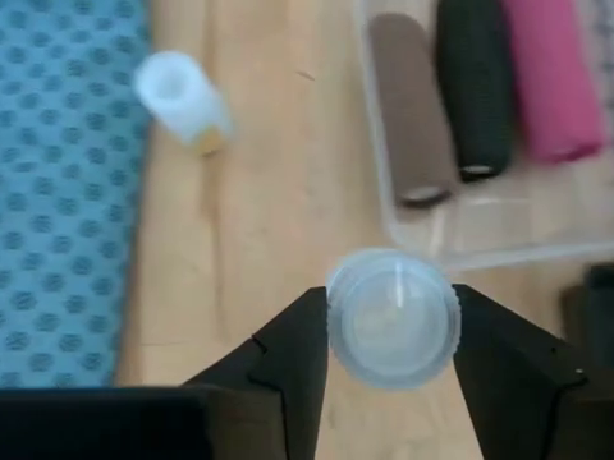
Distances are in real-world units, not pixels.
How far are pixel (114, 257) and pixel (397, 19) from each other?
about 20.6 cm
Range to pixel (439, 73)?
about 22.4 cm
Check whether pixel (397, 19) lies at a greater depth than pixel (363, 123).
no
